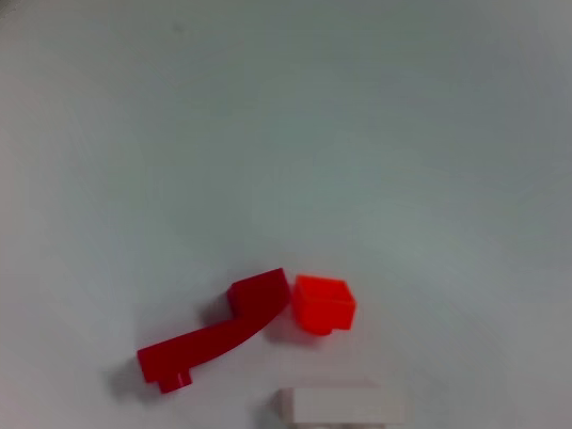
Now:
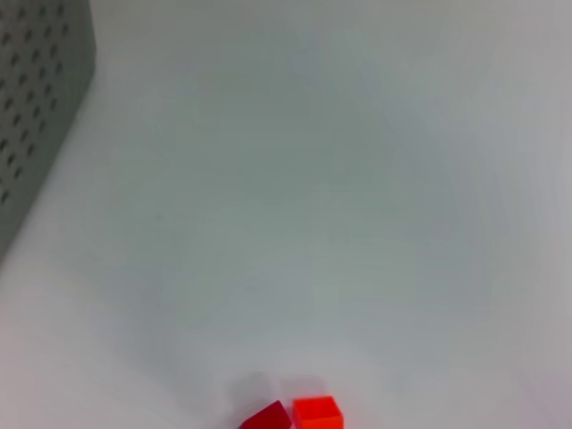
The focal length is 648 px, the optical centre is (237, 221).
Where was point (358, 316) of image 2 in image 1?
[395, 198]
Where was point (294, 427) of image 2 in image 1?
[291, 305]
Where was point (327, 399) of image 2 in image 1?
[338, 283]
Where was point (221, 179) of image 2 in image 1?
[266, 0]
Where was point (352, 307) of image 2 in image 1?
[391, 187]
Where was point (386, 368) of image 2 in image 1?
[416, 265]
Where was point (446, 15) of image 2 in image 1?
out of view
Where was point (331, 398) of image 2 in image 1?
[344, 283]
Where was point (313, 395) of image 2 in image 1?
[322, 276]
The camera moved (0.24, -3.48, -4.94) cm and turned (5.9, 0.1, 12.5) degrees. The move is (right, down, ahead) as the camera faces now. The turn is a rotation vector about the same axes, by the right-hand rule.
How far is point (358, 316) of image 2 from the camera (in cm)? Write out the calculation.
Match in image 1: (395, 198)
Lens distortion: small
Without the rotation = (395, 198) rotated by (-5.9, -0.1, -12.5) degrees = (392, 231)
Parallax in y = 231 − 316 = -85 px
Pixels from centre = 231 − 221 = 10 px
Depth = (focal length × move down − pixels from centre × move ahead) ÷ parallax = (648 × (-3.48) − 10 × (-4.94)) ÷ (-85) = (-2255.04 − (-49.4)) ÷ (-85) = -2205.64 ÷ (-85) = 25.9 cm
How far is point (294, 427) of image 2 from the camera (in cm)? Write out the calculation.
Match in image 1: (291, 305)
Lens distortion: small
Without the rotation = (291, 305) rotated by (-5.9, -0.1, -12.5) degrees = (315, 360)
Parallax in y = 360 − 427 = -67 px
Pixels from centre = 360 − 221 = 139 px
Depth = (focal length × move down − pixels from centre × move ahead) ÷ parallax = (648 × (-3.48) − 139 × (-4.94)) ÷ (-67) = (-2255.04 − (-686.66)) ÷ (-67) = -1568.38 ÷ (-67) = 23.4 cm
